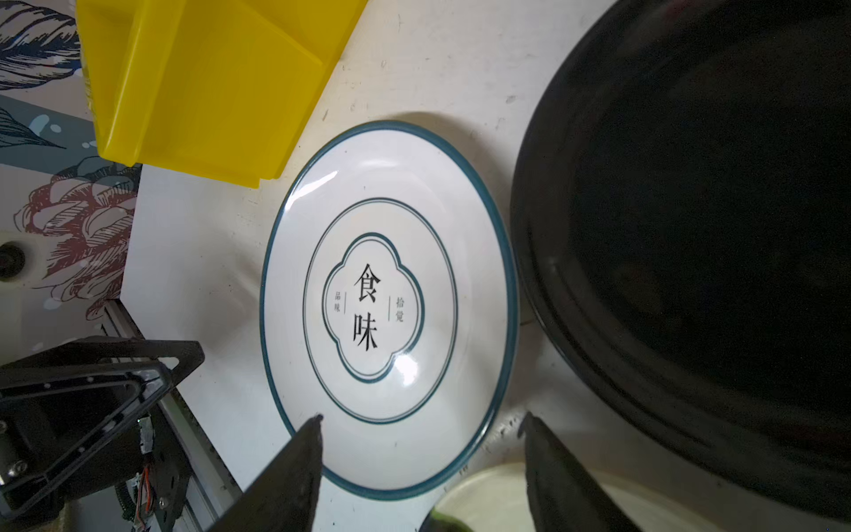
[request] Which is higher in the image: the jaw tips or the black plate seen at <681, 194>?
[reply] the black plate seen at <681, 194>
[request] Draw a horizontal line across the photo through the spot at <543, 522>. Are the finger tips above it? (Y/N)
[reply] Y
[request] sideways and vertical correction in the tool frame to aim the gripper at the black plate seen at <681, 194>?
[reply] 84 mm to the right, then 63 mm up
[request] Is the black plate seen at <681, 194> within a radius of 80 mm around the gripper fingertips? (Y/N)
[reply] N
